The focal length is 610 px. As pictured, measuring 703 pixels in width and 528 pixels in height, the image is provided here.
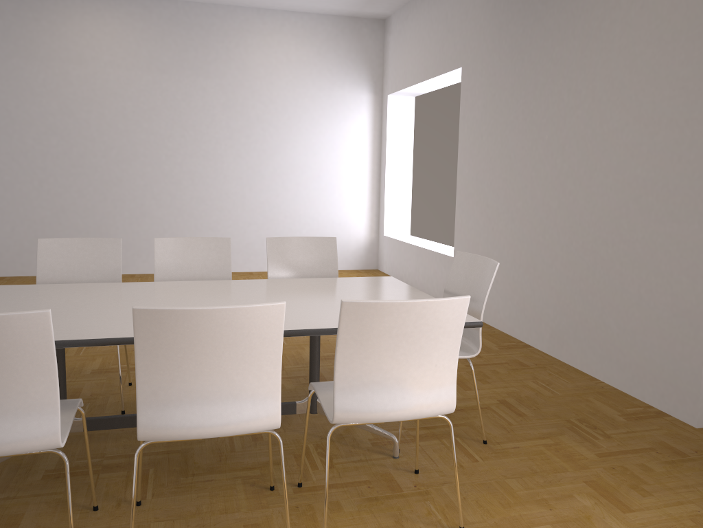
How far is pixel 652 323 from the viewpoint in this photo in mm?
3673

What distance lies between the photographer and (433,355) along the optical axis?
2.20 m

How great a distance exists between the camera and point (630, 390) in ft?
12.7

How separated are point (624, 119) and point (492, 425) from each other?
2.11 m

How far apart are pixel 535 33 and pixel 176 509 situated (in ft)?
14.0

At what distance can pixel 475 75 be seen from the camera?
19.2 feet

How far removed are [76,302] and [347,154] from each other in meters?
6.04

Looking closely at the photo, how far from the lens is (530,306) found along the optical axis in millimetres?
4970

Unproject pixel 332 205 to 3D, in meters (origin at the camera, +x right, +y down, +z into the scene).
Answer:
(-0.27, -0.64, 8.58)

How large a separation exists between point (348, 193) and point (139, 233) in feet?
9.42

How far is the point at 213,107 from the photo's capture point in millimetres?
7996

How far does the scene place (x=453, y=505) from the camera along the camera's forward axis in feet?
8.24

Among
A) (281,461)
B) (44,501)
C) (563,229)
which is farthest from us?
(563,229)

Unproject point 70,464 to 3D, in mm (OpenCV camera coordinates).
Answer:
(-1288, 975, 2789)

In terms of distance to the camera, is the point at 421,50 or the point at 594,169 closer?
the point at 594,169

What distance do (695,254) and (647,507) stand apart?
149 cm

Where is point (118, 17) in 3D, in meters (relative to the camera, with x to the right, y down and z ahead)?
(-2.90, -2.90, 7.56)

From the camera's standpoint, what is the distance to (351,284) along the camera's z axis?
3.47 meters

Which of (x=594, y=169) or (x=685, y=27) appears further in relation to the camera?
(x=594, y=169)

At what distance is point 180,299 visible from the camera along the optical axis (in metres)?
2.97

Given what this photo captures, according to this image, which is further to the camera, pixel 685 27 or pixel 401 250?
pixel 401 250

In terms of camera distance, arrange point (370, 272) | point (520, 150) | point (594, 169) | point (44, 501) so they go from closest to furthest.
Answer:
point (44, 501) < point (594, 169) < point (520, 150) < point (370, 272)

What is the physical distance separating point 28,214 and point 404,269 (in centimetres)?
475
